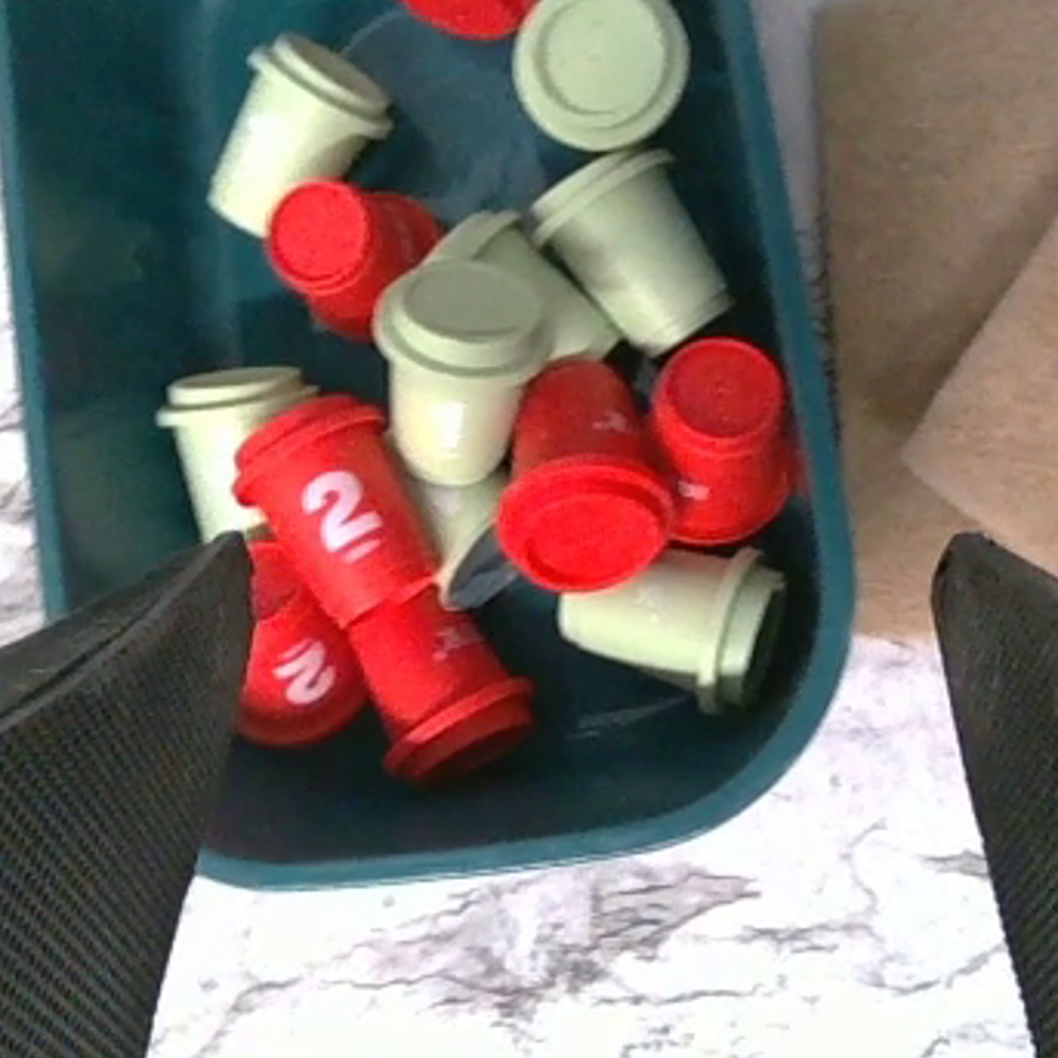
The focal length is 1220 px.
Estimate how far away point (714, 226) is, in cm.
28.2
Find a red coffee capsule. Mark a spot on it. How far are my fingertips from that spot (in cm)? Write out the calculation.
Where the fingertips would meet: pixel (564, 576), depth ≈ 14.9 cm
Red coffee capsule: pixel (587, 501), depth ≈ 23.6 cm
Forward = object depth - fingertip depth = 23.6 - 14.9 = 8.7 cm
Right of the fingertips ≈ 0.1 cm
Down from the fingertips ≈ -0.4 cm
Total distance = sqrt(forward^2 + right^2 + down^2) = sqrt(8.7^2 + 0.1^2 + (-0.4)^2) = 8.7 cm
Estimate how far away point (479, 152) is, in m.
0.304
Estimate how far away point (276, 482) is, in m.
0.251
